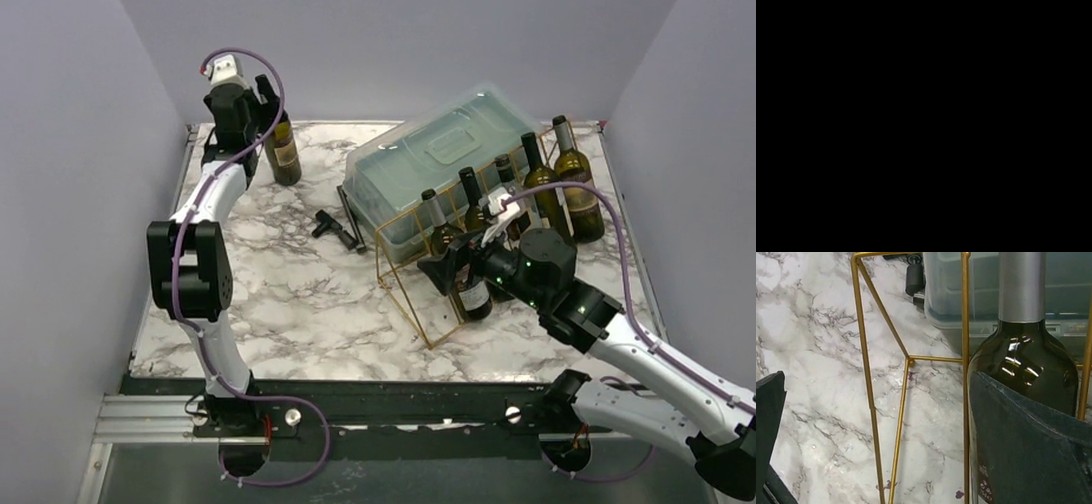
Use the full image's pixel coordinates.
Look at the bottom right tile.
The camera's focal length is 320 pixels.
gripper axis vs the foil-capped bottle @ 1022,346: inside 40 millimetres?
no
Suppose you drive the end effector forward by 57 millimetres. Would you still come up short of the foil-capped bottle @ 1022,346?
no
